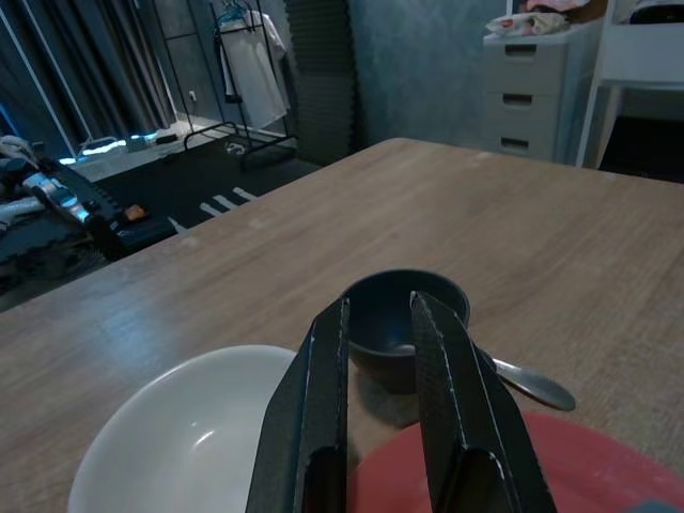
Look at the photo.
What's the camera's distance to the point at (x=10, y=200)?
1.348 meters.
Now find how far the point at (x=355, y=228) is from the point at (x=32, y=188).
1.239 meters.
Tell me: the point at (x=337, y=169) or the point at (x=448, y=267), which is nearer the camera?
The point at (x=448, y=267).
If you measured straight from the point at (x=10, y=200) to the point at (x=546, y=212) with a ruler, what would you get?
1.540 meters.
Estimate the distance that separates the point at (x=337, y=169) and the point at (x=332, y=446).
0.711 meters.
Depth-wise, which is further back, the point at (x=546, y=212) or the point at (x=332, y=446)?
The point at (x=546, y=212).
Can you tell me which is farther away, the point at (x=355, y=228) or the point at (x=32, y=188)?
The point at (x=32, y=188).
